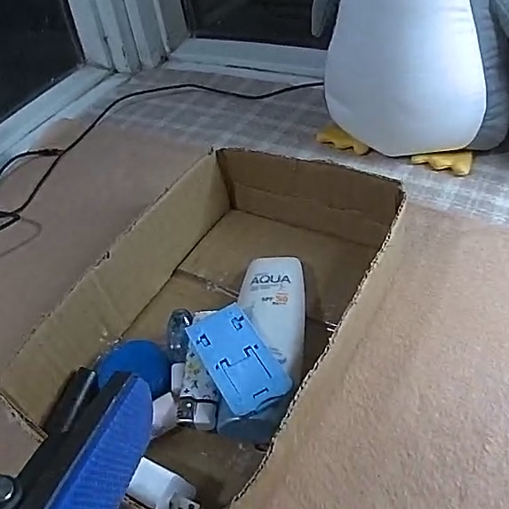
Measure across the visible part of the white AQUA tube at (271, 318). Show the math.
Actual size ≈ 3.4 cm
Edge pixels: (250, 318), (306, 318)
Size in pixels = 306 − 250 = 56 px
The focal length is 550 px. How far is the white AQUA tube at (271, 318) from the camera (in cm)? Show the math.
Distance = focal length × actual size / size in pixels = 550 × 3.4 / 56 = 33.4 cm
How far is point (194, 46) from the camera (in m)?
0.71
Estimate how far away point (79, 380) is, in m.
0.32
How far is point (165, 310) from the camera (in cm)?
38.7
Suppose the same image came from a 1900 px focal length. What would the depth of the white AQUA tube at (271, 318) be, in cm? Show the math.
Distance = focal length × actual size / size in pixels = 1900 × 3.4 / 56 = 115.4 cm
